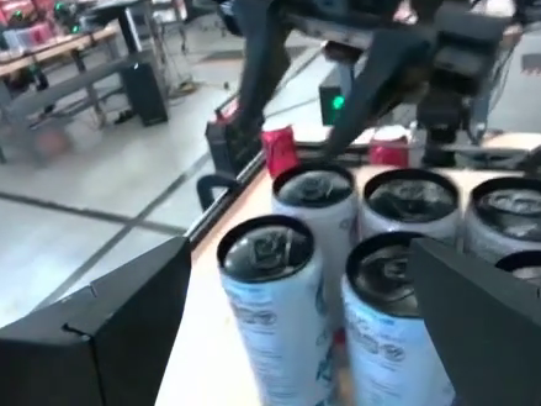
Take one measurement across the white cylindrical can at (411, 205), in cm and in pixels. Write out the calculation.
Physical size ≈ 5.1 cm
Edge pixels: (362, 202), (459, 208)
Apparent size = √((459 - 362)² + (208 - 202)²) = 97 px
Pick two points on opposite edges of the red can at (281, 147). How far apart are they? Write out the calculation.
Physical size ≈ 6.4 cm
Edge pixels: (263, 151), (295, 145)
Apparent size = √((295 - 263)² + (151 - 145)²) = 33 px
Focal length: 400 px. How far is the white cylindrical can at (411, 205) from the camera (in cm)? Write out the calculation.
Depth = focal length · physical size / apparent size = 400 · 5.1 / 97 = 21.0 cm
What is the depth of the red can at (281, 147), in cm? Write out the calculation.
Depth = focal length · physical size / apparent size = 400 · 6.4 / 33 = 77.6 cm
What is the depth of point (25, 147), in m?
3.368
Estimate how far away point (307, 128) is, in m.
1.037
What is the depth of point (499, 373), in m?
0.071
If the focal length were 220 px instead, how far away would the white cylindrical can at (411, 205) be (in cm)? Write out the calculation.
Depth = focal length · physical size / apparent size = 220 · 5.1 / 97 = 11.6 cm
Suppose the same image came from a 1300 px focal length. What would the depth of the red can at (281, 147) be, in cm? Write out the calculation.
Depth = focal length · physical size / apparent size = 1300 · 6.4 / 33 = 252.1 cm
